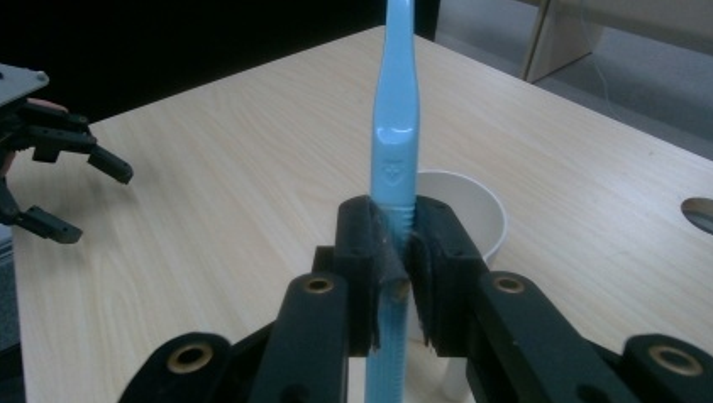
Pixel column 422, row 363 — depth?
Roughly 245mm.
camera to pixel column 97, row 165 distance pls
Roughly 345mm.
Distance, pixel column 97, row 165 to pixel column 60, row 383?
Roughly 191mm.
